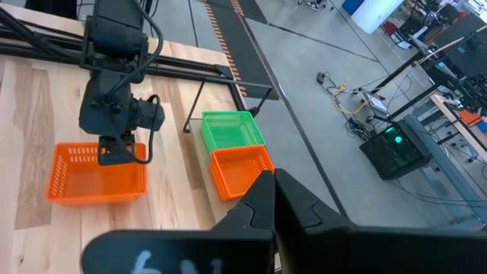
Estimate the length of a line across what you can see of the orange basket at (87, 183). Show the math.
Real size ~ 11.5 cm
Edge pixels: (96, 143), (96, 204)
Size in pixels = 204 - 143 = 61 px
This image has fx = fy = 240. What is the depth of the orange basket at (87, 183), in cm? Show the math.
Distance from the camera = focal length * real size / size in pixels = 240 * 11.5 / 61 = 45.2 cm
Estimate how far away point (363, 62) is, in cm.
494.7
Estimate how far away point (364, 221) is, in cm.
227.1
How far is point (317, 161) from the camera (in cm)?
242.3
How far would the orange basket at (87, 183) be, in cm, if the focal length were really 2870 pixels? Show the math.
Distance from the camera = focal length * real size / size in pixels = 2870 * 11.5 / 61 = 541.1 cm
